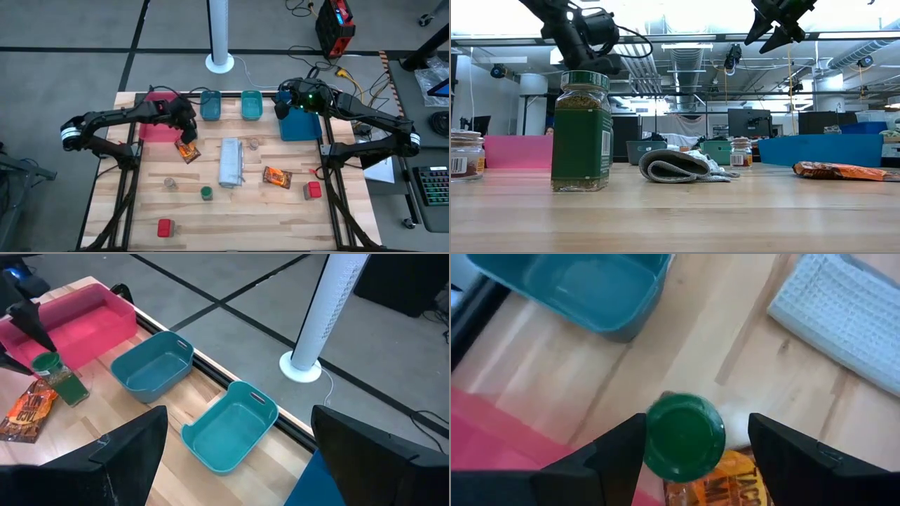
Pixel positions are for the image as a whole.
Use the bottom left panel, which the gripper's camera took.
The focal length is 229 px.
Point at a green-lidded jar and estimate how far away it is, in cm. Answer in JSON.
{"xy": [62, 380], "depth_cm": 40.2}
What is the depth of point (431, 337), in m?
1.90
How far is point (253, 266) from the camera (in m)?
2.62
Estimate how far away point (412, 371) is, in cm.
166.3
